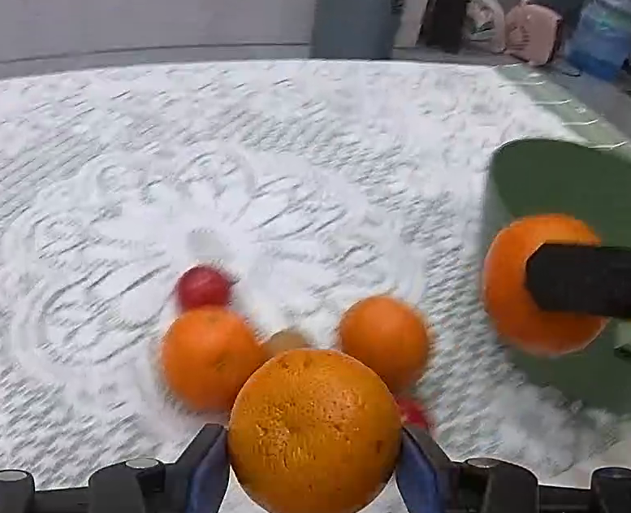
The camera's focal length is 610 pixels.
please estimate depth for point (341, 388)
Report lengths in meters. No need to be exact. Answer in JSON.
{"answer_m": 0.13}
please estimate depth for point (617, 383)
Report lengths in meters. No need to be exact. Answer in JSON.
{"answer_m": 0.25}
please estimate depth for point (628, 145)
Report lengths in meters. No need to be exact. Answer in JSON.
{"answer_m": 0.63}
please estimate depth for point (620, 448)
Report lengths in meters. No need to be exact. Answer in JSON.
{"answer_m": 0.29}
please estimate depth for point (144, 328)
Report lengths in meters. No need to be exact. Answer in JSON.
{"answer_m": 0.30}
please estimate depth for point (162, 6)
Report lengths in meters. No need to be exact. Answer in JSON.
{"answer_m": 1.58}
